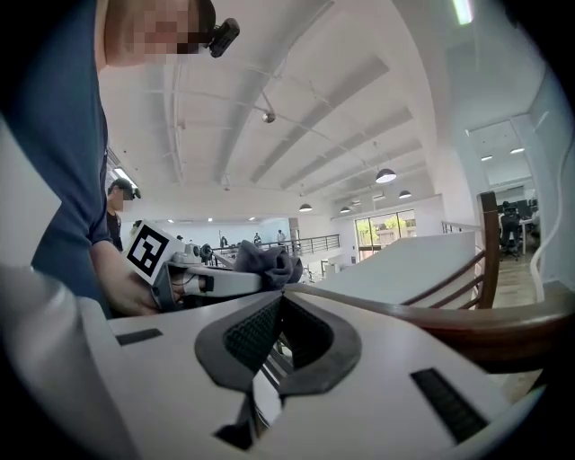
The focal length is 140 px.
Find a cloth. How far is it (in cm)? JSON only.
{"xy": [278, 269], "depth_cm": 17.6}
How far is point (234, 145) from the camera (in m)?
2.919
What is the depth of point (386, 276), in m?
1.336
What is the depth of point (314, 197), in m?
6.649
